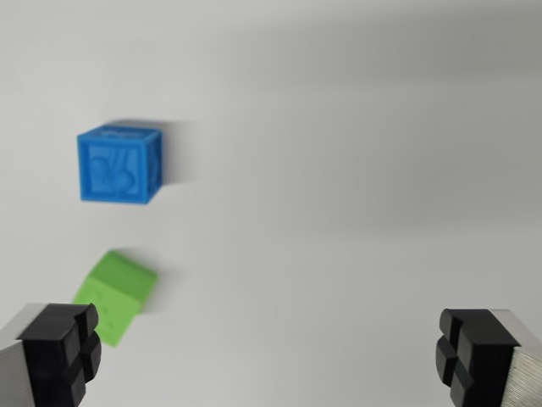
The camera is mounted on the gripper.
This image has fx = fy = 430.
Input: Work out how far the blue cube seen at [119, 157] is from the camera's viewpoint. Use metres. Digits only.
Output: 0.346
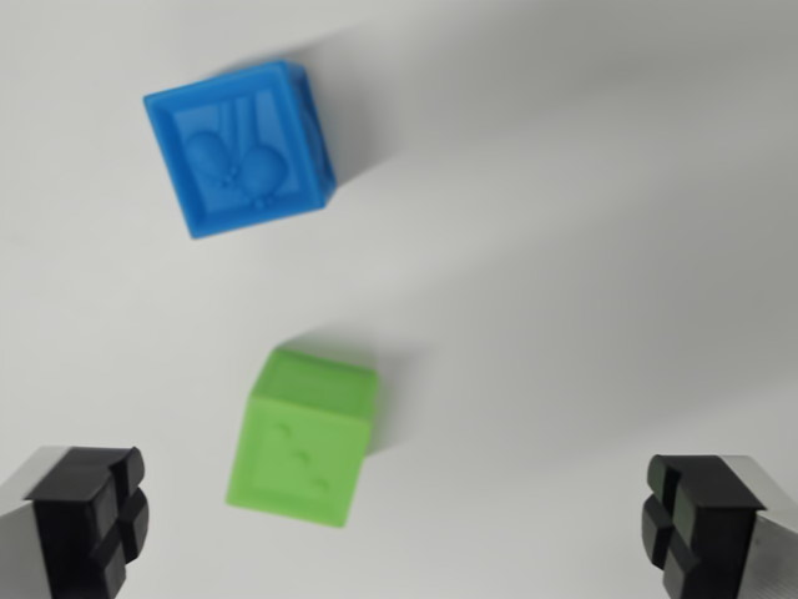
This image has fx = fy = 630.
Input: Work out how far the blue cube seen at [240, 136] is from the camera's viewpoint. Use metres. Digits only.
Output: 0.234
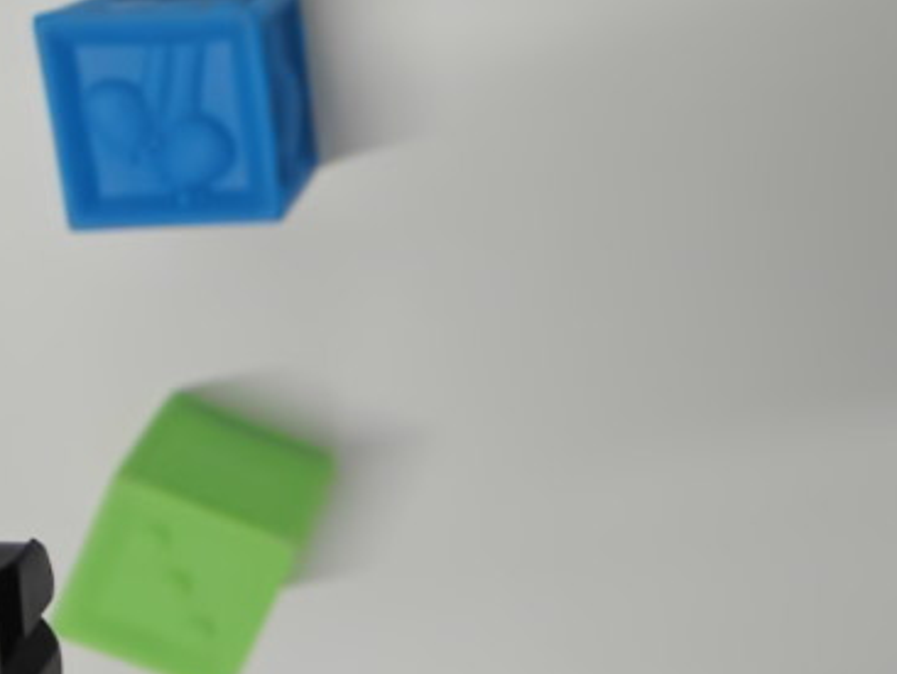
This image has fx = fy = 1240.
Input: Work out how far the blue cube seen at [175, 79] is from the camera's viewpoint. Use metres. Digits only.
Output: 0.305
